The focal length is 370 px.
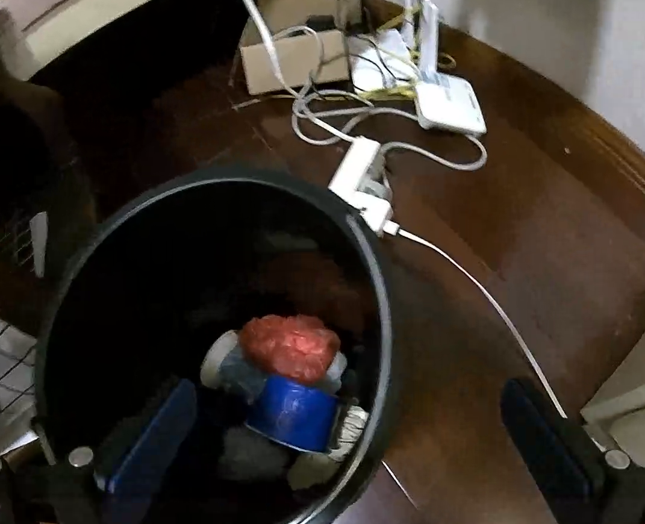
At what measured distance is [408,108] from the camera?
1.928 feet

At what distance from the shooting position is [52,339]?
20.0cm

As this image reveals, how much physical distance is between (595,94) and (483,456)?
0.55 meters

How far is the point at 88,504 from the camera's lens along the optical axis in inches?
2.00

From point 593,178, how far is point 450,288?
1.095ft

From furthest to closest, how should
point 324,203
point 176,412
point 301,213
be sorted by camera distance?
1. point 301,213
2. point 324,203
3. point 176,412

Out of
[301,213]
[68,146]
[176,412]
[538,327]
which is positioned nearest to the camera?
[176,412]

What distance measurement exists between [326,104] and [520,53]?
1.229 ft

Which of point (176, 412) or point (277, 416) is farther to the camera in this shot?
point (277, 416)

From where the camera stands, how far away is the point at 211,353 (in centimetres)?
35.9

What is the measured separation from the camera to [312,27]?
2.374 feet

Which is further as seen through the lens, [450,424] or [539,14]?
[539,14]

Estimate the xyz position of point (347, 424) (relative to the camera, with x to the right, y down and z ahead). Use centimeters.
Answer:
(2.2, 14.8, 31.3)

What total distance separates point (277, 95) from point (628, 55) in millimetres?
633

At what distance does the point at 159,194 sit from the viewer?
0.24 meters

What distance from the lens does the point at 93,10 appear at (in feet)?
1.57

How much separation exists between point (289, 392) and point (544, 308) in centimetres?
31.9

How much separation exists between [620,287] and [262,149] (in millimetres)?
596

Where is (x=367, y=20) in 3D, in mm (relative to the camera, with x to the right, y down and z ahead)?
(99, -594, 763)

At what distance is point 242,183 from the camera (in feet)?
0.76

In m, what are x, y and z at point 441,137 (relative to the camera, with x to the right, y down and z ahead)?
(0.190, -0.203, 0.550)

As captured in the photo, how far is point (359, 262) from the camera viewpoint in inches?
7.62
